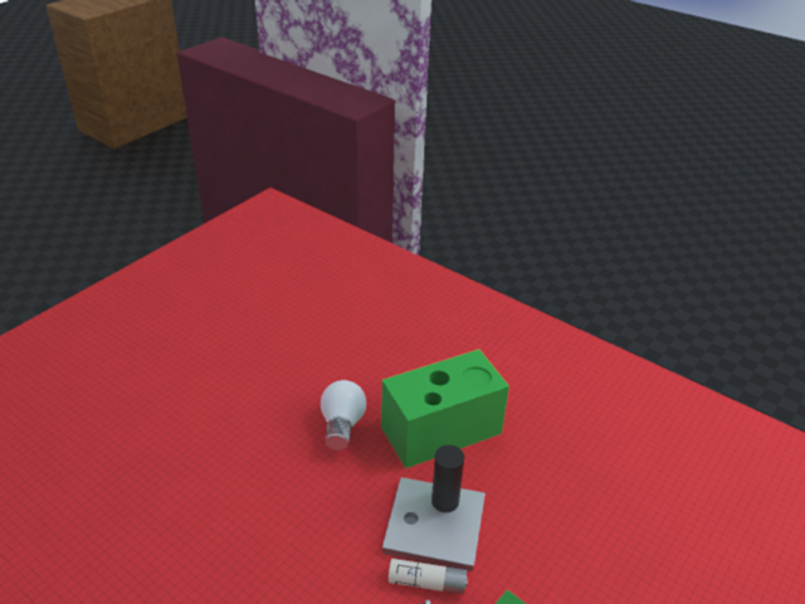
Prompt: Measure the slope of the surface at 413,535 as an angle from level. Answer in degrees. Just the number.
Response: 0

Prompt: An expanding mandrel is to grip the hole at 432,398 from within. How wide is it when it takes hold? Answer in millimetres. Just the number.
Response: 19

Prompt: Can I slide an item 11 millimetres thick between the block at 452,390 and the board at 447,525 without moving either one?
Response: yes

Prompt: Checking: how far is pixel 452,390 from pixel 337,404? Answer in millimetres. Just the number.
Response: 125

